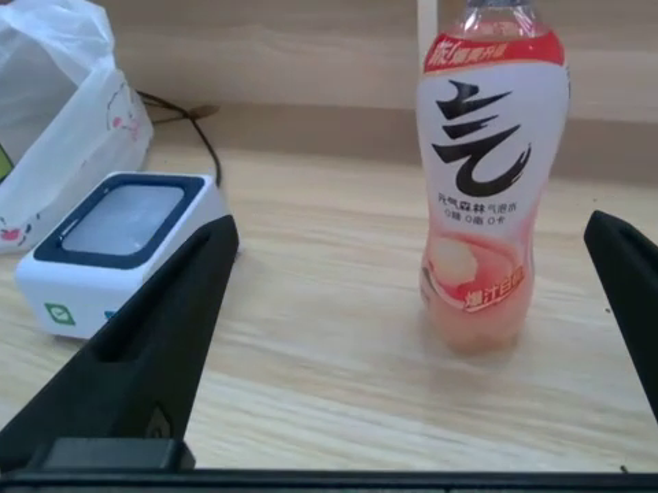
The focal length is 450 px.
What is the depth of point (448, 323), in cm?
25.4
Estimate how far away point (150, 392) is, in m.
0.074
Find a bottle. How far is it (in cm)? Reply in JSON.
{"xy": [495, 81], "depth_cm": 16.4}
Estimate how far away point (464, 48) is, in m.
0.167
